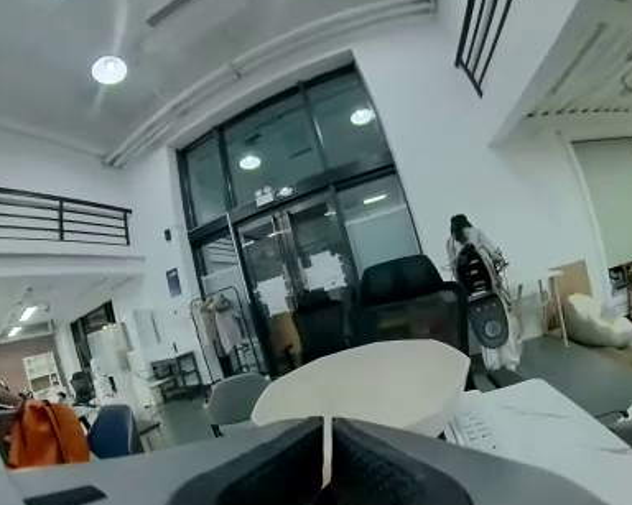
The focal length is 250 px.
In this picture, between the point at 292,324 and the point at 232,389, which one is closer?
the point at 232,389

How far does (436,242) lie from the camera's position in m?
2.680

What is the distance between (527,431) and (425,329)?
0.665 metres

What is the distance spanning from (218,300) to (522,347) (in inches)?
148.48

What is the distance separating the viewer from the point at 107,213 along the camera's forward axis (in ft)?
12.500

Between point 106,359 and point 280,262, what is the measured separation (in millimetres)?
3866

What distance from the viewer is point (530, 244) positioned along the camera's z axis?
2287mm

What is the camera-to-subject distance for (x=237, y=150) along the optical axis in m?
4.065

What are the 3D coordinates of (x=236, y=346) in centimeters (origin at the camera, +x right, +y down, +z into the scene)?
(-116.0, 130.9, 330.3)

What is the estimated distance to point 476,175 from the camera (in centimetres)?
256.4

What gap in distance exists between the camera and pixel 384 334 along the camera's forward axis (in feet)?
3.239

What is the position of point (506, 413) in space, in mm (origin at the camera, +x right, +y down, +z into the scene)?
(357, 288, 325)

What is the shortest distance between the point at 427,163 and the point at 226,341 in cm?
340.0

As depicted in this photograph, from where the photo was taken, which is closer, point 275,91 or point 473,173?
point 473,173

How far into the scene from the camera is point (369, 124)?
3347mm

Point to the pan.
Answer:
(361, 384)

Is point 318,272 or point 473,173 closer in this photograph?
point 473,173

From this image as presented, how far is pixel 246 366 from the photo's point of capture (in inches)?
143.73
